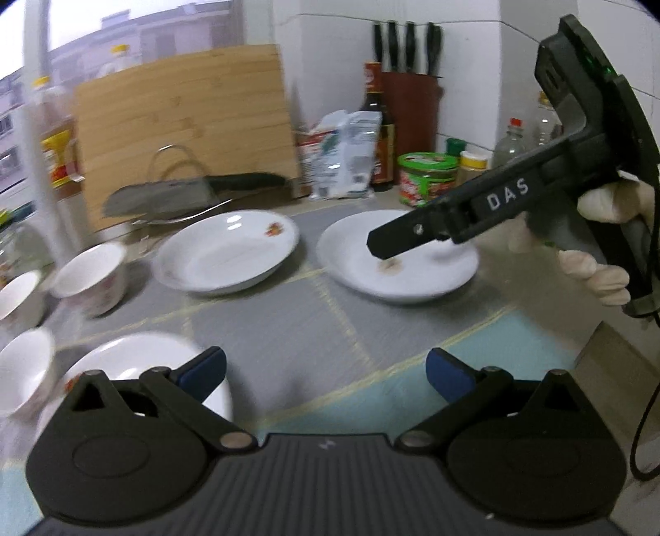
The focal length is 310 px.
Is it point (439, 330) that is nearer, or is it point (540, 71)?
point (540, 71)

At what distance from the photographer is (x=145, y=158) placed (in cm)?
37.6

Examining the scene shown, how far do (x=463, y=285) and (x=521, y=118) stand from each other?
0.38 metres

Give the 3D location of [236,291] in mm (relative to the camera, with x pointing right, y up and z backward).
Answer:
(-97, -17, -315)

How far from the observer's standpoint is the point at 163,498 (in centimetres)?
3.6

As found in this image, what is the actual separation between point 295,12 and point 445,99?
0.34m

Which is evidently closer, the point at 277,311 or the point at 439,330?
the point at 439,330

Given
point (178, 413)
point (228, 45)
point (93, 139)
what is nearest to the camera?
point (178, 413)

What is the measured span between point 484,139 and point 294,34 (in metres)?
0.41

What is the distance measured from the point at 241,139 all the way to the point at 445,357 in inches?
17.28

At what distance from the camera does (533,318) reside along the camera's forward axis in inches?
10.93

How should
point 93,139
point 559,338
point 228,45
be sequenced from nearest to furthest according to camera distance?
point 559,338, point 93,139, point 228,45

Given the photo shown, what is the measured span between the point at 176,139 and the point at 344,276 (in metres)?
0.33

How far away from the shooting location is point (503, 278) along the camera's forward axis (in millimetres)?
335

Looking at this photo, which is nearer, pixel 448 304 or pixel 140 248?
pixel 448 304

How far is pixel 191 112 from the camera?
38.8cm

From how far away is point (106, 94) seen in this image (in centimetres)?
31.7

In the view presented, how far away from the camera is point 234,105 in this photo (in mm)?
413

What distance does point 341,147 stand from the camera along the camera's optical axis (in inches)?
19.28

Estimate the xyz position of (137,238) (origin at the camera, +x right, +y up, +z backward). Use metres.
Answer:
(-0.331, 0.064, -0.457)

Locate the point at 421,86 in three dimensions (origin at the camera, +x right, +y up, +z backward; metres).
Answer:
(0.174, 0.351, -0.473)

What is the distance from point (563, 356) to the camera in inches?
9.11

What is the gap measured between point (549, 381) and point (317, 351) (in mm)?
211
